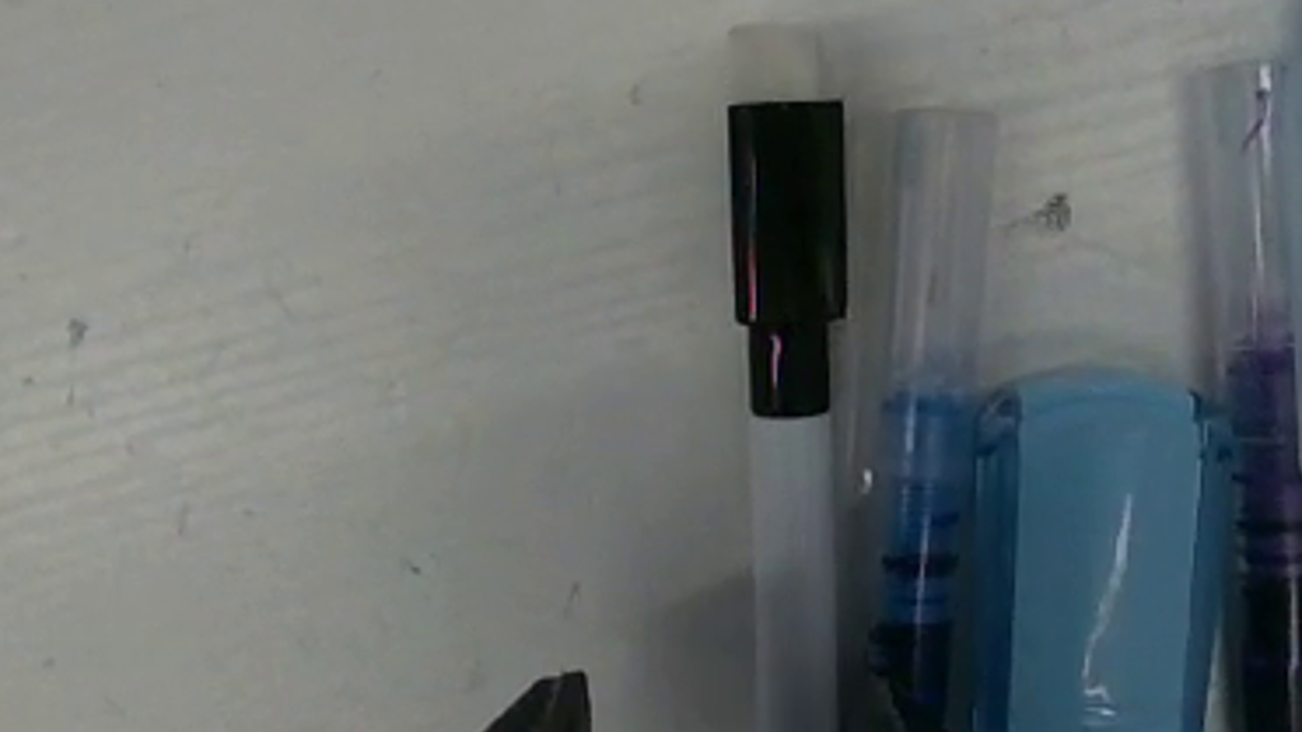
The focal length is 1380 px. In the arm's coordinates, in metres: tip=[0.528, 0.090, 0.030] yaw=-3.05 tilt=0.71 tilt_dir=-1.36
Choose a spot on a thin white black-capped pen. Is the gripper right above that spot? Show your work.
Thin white black-capped pen: pixel (792, 628)
Where the gripper would land: (726, 608)
Gap right in the picture ≈ 0.008 m
Gap up in the picture ≈ -0.001 m
Picture right, in the arm's axes = (cos(yaw), sin(yaw)) = (cos(-3.05), sin(-3.05)) = (-0.996, -0.091)
Picture up, in the arm's axes = (-sin(yaw), cos(yaw)) = (0.091, -0.996)
Move = gap right × picture right + gap up × picture up = 0.008 × (-0.996, -0.091) + (-0.001) × (0.091, -0.996) = (-0.008, 0.000) m
Target = tip + move = (0.528, 0.090) + (-0.008, 0.000) = (0.520, 0.090) m
Distance to move = √((-0.008)² + 0.000²) = 0.008 m
Lined up (within 0.02 m)? 0.008 < 0.02, so yes
